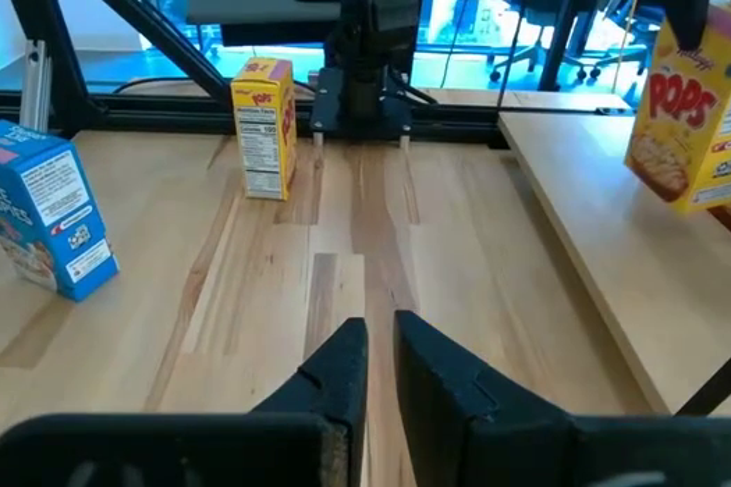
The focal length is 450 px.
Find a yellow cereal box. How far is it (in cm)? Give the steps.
Pixel: (265, 81)
Edge pixels: (261, 57), (267, 196)
Span in pixels = √((267 - 261)² + (196 - 57)²) = 139 px
Physical span ≈ 13.3 cm
Depth = focal length × physical span / span in pixels = 450 × 13.3 / 139 = 43.1 cm
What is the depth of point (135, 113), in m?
0.579
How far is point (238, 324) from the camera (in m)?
0.342
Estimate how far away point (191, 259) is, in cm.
39.7
